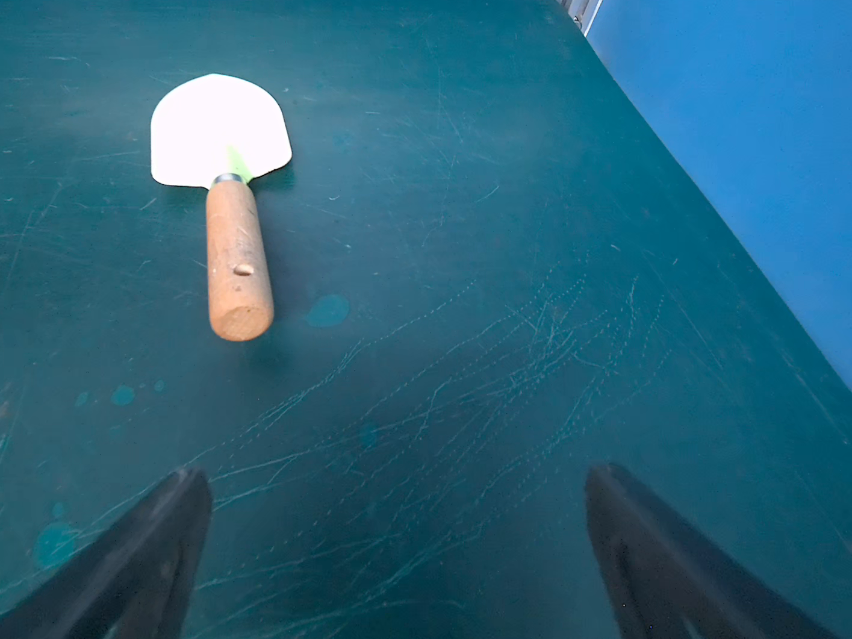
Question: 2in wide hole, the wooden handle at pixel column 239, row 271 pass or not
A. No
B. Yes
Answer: B

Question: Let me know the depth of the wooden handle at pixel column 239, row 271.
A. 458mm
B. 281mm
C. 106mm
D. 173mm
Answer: D

